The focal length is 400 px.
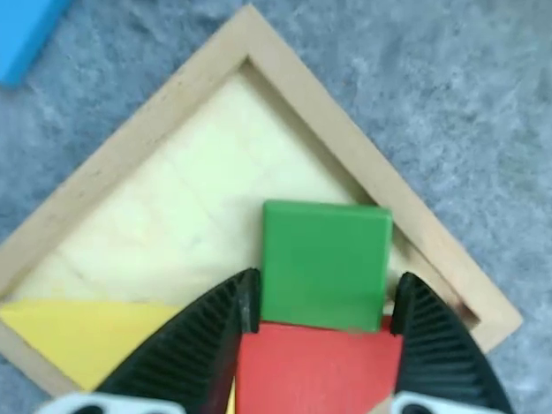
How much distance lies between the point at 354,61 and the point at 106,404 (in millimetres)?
103

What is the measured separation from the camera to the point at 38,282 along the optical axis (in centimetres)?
12.4

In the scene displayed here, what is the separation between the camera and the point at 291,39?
11.3cm

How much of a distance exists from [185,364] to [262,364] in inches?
1.42

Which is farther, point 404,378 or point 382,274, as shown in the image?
point 382,274

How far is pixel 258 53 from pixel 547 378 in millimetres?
141

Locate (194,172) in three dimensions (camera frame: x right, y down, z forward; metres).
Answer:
(-0.024, -0.010, 0.118)

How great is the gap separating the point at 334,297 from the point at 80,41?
101 mm

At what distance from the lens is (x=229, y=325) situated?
98 mm

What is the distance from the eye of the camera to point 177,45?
11.4 cm

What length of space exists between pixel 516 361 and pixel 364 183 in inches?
3.26

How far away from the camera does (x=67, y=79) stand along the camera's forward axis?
0.381 feet

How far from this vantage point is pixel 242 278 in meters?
0.11

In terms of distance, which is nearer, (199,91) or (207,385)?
(207,385)

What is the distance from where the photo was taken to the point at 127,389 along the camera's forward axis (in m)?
0.08

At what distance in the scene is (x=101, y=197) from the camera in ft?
0.38

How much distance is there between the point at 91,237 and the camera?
122 mm

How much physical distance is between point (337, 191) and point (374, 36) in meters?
0.04

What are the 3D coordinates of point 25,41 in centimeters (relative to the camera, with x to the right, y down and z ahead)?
(-6.6, -4.3, 10.6)

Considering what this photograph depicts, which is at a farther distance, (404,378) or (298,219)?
(298,219)

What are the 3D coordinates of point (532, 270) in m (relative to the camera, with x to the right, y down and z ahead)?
(0.082, 0.020, 0.126)
